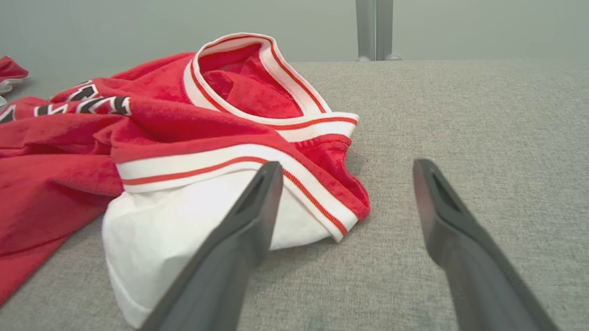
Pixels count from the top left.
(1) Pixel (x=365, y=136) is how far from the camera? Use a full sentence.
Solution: From where the picture was taken, pixel (x=365, y=136) is about 249 mm away.
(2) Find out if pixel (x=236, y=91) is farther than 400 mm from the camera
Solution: No.
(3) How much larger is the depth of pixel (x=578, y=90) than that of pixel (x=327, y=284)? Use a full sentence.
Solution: The depth offset of pixel (x=578, y=90) relative to pixel (x=327, y=284) is 96 mm.
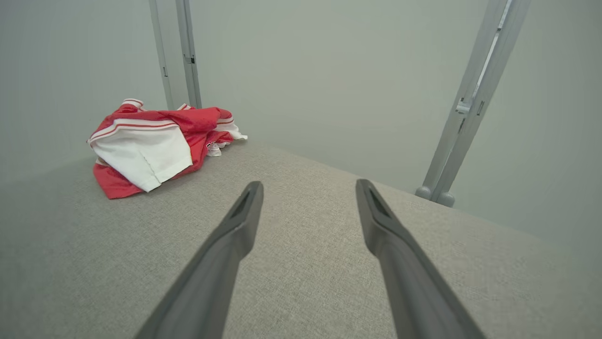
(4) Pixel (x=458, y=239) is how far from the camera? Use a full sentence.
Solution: From where the picture was taken, pixel (x=458, y=239) is about 308 mm away.
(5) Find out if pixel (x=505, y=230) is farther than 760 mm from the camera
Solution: No.
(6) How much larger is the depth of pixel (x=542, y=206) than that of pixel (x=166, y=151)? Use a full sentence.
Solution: The depth offset of pixel (x=542, y=206) relative to pixel (x=166, y=151) is 191 mm.
